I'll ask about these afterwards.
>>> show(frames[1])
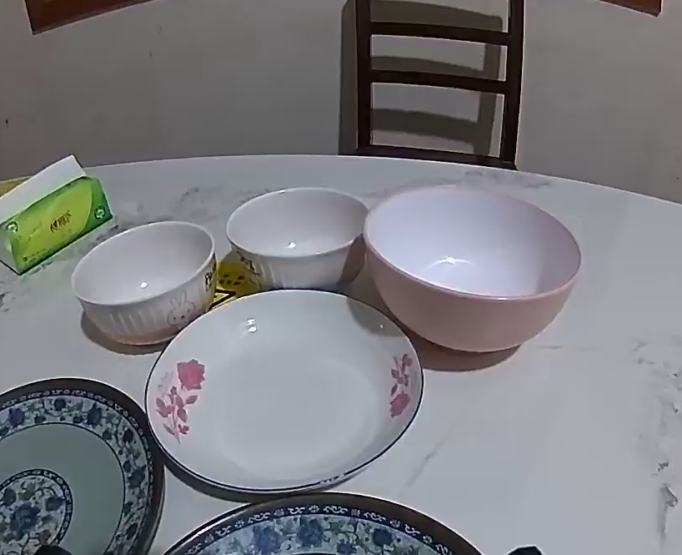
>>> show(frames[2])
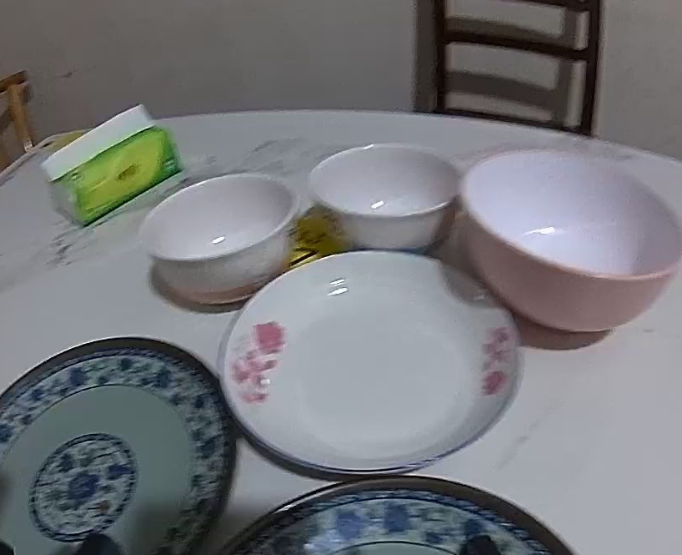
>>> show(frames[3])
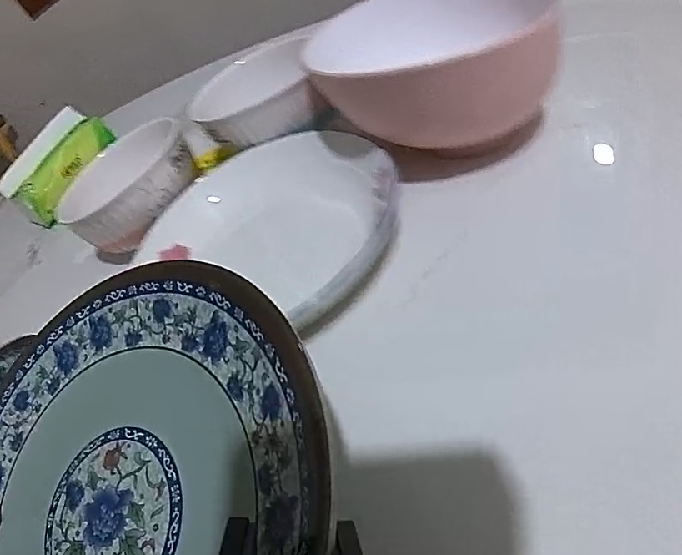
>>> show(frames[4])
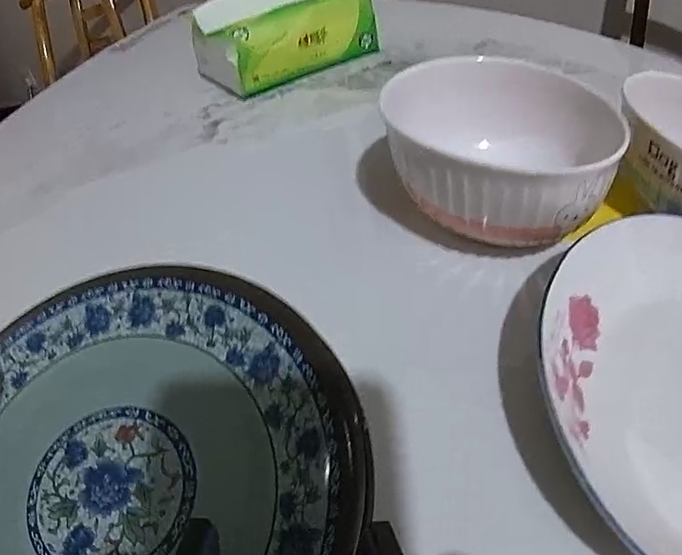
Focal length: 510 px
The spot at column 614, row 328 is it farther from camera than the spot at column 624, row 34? No.
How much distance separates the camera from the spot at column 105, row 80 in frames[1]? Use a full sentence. The spot at column 105, row 80 in frames[1] sits 1181 millimetres from the camera.
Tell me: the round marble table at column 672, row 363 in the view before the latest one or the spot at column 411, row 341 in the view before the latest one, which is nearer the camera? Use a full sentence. When the round marble table at column 672, row 363 in the view before the latest one and the spot at column 411, row 341 in the view before the latest one are compared by distance to the camera, the closer is the round marble table at column 672, row 363 in the view before the latest one.
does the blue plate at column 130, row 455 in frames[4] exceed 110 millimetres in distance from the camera Yes.
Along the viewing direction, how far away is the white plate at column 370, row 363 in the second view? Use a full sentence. The distance between the lens and the white plate at column 370, row 363 in the second view is 310 millimetres.
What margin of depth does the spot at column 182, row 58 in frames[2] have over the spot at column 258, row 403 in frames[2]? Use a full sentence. The front-to-back separation from the spot at column 258, row 403 in frames[2] back to the spot at column 182, row 58 in frames[2] is 935 millimetres.
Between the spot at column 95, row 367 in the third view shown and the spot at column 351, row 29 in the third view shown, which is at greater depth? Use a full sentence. Between the spot at column 95, row 367 in the third view shown and the spot at column 351, row 29 in the third view shown, the one lying at greater depth is the spot at column 351, row 29 in the third view shown.
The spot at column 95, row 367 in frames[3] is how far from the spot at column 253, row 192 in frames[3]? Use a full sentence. The Euclidean distance from the spot at column 253, row 192 in frames[3] to the spot at column 95, row 367 in frames[3] measures 174 millimetres.
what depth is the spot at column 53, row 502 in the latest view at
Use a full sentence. Relative to the camera, the spot at column 53, row 502 in the latest view sits at a depth of 159 millimetres.
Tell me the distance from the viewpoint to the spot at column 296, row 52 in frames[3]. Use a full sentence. The camera sees the spot at column 296, row 52 in frames[3] at a depth of 379 millimetres.
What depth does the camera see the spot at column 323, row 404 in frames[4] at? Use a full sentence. The range from the camera to the spot at column 323, row 404 in frames[4] is 160 millimetres.
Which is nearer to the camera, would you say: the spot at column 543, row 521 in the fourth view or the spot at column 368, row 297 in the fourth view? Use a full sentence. Comparing the spot at column 543, row 521 in the fourth view and the spot at column 368, row 297 in the fourth view, the smaller distance from the camera belongs to the spot at column 543, row 521 in the fourth view.
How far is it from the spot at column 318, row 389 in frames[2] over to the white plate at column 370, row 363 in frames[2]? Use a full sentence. Measured in 3D, the distance from the spot at column 318, row 389 in frames[2] to the white plate at column 370, row 363 in frames[2] is 36 millimetres.
